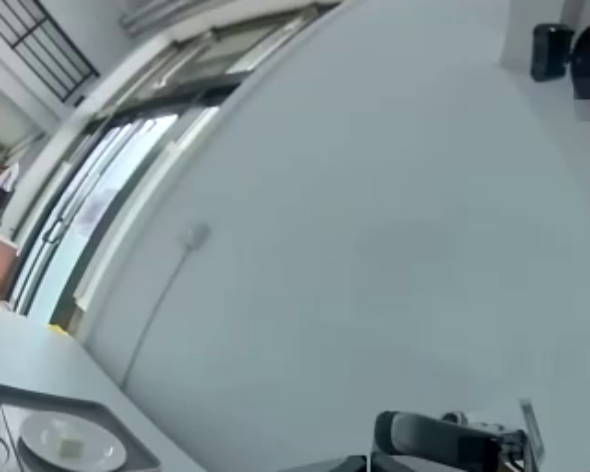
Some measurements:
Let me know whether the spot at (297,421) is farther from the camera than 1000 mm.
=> nope
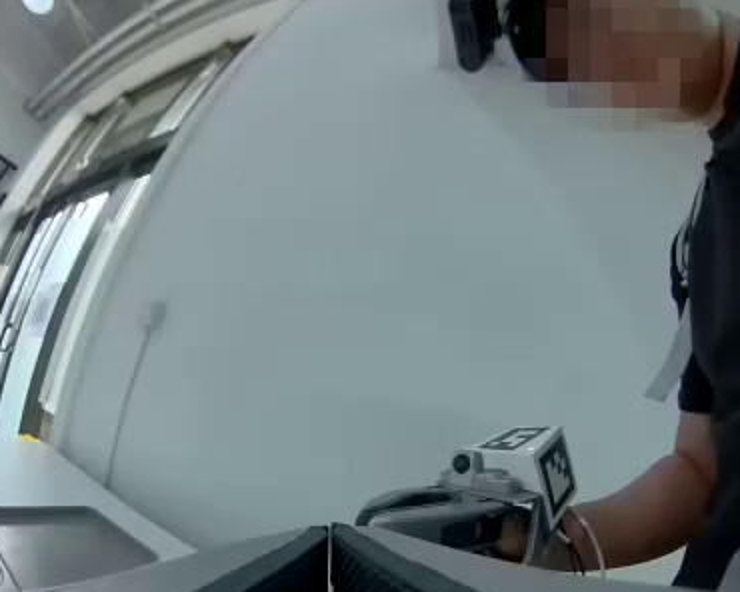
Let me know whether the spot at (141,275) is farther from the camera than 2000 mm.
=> nope
